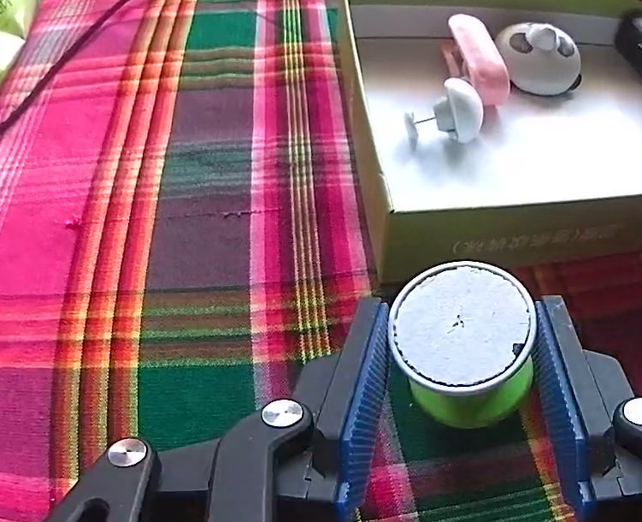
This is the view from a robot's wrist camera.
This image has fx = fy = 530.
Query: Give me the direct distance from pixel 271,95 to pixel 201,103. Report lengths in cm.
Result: 3.2
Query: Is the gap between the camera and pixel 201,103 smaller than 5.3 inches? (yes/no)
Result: No
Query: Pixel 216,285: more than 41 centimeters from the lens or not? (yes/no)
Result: No
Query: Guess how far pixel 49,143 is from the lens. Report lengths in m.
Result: 0.212
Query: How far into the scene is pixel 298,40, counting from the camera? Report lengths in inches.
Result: 9.8
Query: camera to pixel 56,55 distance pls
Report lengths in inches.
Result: 9.7
